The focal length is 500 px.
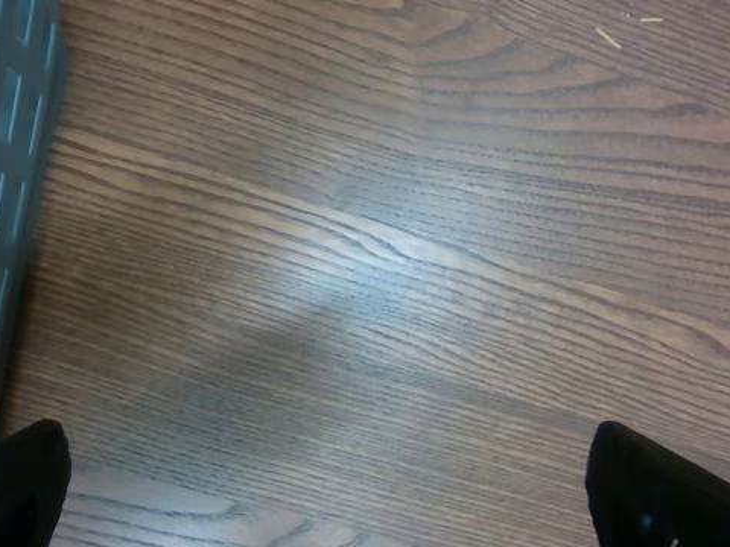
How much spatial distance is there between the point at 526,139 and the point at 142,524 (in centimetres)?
29.6

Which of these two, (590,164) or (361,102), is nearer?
(361,102)

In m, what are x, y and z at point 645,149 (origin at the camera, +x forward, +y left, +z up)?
(0.298, -0.161, 0.071)

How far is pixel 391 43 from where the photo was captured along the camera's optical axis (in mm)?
271

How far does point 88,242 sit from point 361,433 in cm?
17.6

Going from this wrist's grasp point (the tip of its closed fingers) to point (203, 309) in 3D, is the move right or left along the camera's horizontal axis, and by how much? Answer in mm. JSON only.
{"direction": "left", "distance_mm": 76}

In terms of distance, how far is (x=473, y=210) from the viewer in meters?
0.28

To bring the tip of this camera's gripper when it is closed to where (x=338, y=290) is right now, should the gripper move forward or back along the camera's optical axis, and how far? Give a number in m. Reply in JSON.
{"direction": "forward", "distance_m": 0.171}

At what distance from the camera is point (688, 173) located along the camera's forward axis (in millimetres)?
303

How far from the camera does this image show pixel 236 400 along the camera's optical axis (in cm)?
25.6

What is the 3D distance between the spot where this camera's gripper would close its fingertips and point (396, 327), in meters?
0.18

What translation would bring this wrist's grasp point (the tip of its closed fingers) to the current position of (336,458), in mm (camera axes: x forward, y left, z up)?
(171, 6, -66)

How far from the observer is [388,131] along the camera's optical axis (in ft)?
0.89

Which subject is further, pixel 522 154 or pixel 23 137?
pixel 522 154

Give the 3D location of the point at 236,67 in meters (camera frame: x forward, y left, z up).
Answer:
(0.256, 0.068, 0.109)

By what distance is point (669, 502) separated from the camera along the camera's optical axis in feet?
0.25

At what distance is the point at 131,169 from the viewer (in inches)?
9.69

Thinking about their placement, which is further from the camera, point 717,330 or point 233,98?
point 717,330

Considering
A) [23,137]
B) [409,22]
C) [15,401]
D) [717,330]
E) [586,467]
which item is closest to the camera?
[586,467]

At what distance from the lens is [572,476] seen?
29.1 centimetres

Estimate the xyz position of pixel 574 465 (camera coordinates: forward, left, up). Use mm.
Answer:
(291, -118, -110)

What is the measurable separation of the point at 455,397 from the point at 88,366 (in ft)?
0.64

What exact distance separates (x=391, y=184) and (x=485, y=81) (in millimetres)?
79

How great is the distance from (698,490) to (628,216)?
25.6 centimetres

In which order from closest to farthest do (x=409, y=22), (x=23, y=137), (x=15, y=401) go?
(x=23, y=137)
(x=15, y=401)
(x=409, y=22)

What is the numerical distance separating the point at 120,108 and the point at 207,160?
52 mm

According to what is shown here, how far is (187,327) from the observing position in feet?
0.82
